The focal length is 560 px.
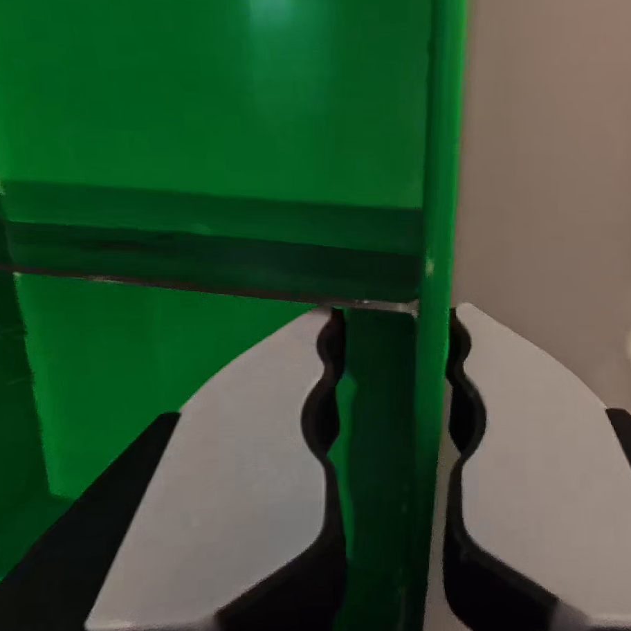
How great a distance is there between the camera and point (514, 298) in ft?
0.586

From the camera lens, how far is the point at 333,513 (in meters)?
0.075

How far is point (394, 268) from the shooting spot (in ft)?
0.496

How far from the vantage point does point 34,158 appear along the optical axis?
23.6cm

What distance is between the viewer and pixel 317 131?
0.188 meters

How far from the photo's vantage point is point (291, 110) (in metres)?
0.190

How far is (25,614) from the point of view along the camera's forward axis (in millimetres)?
69

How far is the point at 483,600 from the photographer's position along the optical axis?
6.7 centimetres
